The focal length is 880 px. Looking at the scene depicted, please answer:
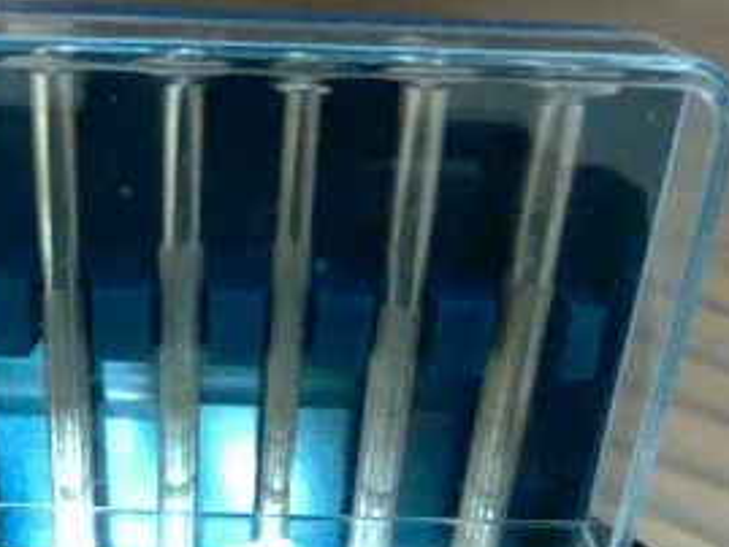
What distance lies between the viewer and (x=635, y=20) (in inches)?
6.60

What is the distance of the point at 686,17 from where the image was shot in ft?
0.554

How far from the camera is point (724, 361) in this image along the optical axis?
0.193 meters

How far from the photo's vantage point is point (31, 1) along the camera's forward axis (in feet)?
0.490
